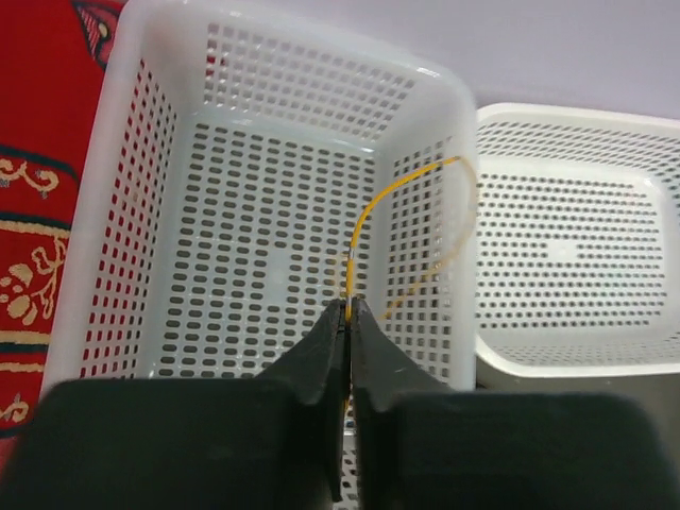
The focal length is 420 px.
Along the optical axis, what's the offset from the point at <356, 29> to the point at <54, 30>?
-3.5 in, approximately.
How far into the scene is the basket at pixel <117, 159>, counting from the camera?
Depth: 9.8 in.
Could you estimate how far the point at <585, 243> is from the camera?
It's roughly 18.2 in from the lens.
